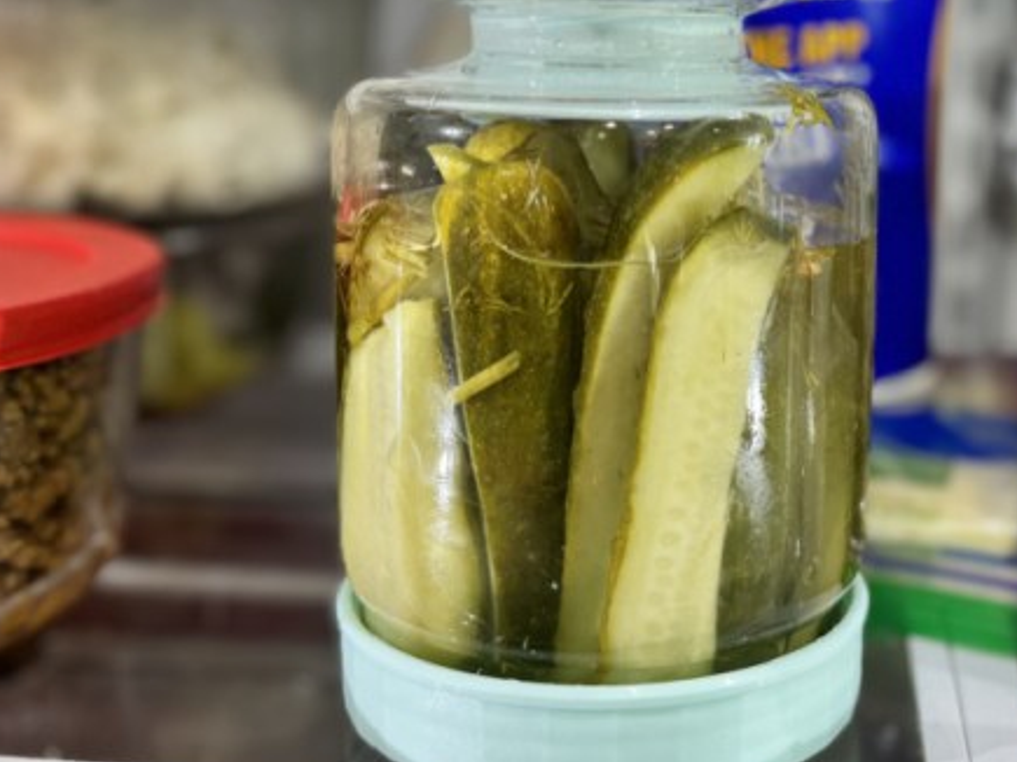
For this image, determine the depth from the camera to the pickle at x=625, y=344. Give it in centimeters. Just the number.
37.2
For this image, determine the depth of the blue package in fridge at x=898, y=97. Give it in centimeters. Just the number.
49.5
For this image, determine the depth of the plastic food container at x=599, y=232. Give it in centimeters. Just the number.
37.9
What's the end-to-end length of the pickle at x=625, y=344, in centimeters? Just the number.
10.1
